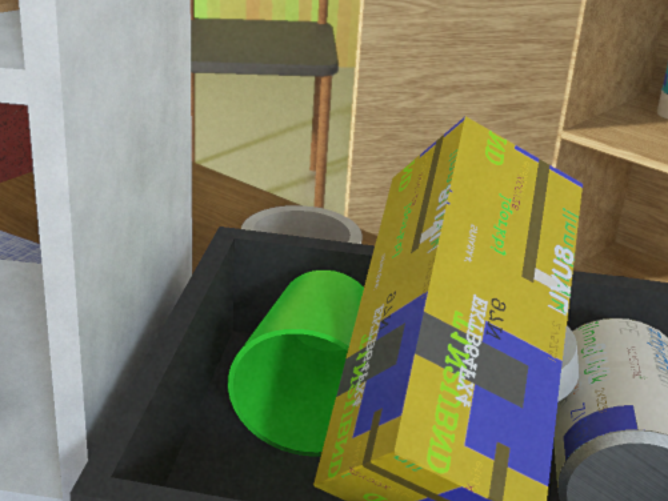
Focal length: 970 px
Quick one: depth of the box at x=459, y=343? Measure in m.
around 0.434 meters
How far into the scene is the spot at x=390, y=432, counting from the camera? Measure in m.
around 0.406 meters
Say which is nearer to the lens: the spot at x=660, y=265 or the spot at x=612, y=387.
the spot at x=612, y=387
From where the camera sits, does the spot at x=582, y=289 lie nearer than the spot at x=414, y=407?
nope
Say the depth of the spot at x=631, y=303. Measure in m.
around 0.608 meters
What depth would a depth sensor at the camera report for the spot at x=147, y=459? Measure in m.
around 0.482 meters
